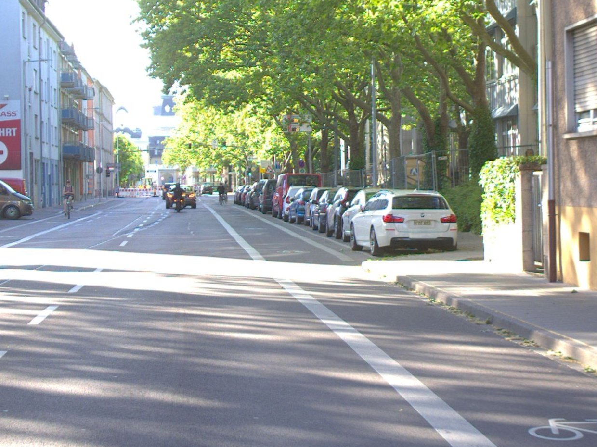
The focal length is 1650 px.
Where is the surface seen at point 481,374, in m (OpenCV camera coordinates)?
(1.40, 1.15, 12.69)

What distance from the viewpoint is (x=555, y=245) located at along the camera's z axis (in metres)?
24.8

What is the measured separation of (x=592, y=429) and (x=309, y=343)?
218 inches

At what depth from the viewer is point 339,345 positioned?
591 inches

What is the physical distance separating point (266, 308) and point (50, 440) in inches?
396

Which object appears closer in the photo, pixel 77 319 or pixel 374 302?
pixel 77 319

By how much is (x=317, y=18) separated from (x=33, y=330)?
119 ft

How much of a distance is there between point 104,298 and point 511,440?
38.7 ft

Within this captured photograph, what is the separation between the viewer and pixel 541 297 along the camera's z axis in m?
19.5

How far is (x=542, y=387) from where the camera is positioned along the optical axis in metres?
12.0

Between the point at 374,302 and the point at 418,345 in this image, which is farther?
the point at 374,302

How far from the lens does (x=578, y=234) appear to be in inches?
887

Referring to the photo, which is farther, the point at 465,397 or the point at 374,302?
the point at 374,302

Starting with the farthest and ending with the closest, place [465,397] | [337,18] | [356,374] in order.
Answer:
1. [337,18]
2. [356,374]
3. [465,397]

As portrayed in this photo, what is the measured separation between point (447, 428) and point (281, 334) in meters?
6.08

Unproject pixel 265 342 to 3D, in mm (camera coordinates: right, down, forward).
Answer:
(-311, 1110, 15403)

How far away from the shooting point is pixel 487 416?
34.7ft

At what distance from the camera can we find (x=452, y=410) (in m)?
10.9

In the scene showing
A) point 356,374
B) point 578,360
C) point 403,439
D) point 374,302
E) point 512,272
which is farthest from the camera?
point 512,272

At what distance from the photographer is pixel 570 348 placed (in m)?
14.8

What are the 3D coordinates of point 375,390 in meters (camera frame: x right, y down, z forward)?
(0.55, 1.19, 11.83)

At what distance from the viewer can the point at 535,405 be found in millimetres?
11044

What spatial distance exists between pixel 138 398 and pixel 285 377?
5.61 ft
